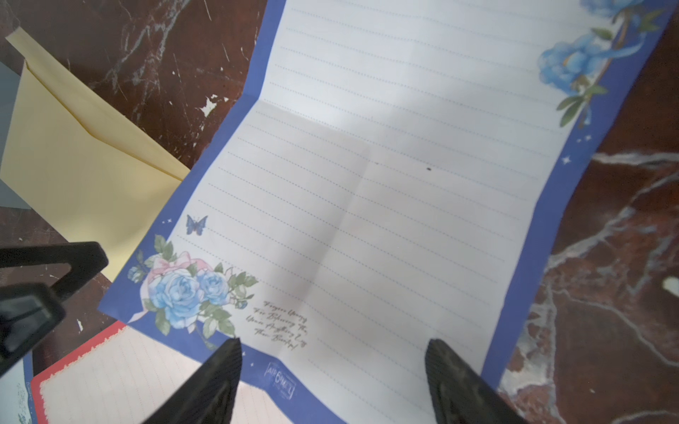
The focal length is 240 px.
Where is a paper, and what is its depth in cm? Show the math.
Location: (338, 239)
Edge pixels: (248, 80), (549, 248)
Apparent size = √((549 − 248)² + (248 − 80)²) = 345 px
Actual size ≈ 17.8 cm
Depth = focal length × actual size / apparent size = 240 × 17.8 / 345 = 12.4 cm
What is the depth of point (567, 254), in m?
0.104
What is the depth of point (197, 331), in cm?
12.9
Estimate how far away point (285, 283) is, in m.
0.123
